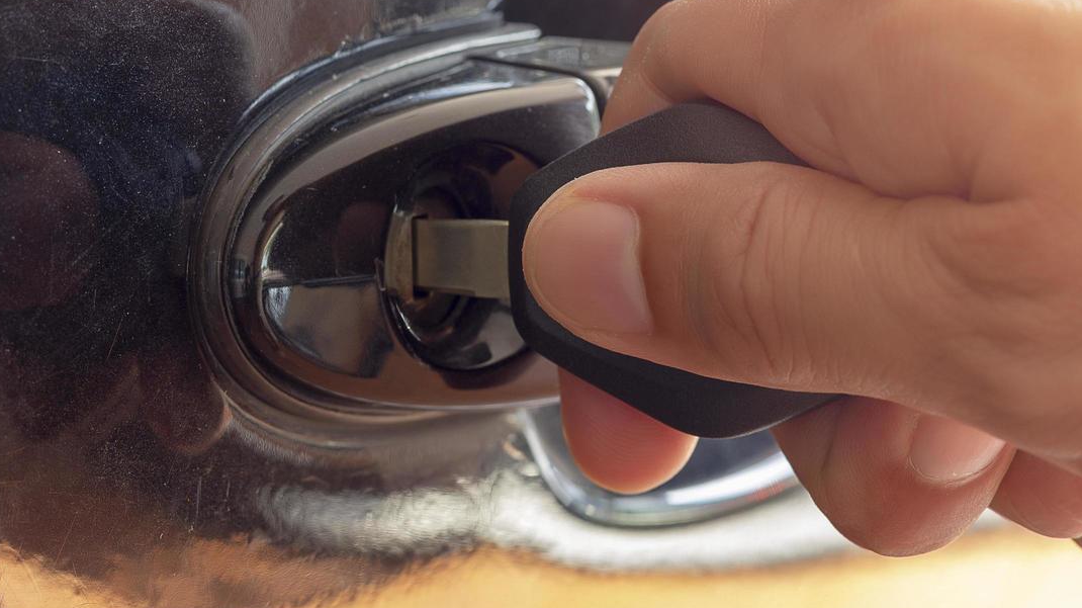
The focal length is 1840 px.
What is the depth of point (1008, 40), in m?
0.179
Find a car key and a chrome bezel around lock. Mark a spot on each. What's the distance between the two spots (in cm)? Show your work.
Car key: at (569, 348), depth ~ 22.1 cm
Chrome bezel around lock: at (367, 168), depth ~ 22.4 cm
Difference in the image plane ~ 3.3 cm
Depth difference = 22.4 - 22.1 = 0.3 cm
Straight-line distance = sqrt(difference in the image plane**2 + depth difference**2) = sqrt(3.3**2 + 0.3**2) = 3.3 cm
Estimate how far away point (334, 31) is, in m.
0.227
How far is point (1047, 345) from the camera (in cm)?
17.8
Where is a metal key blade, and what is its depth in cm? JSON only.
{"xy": [461, 257], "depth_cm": 22.9}
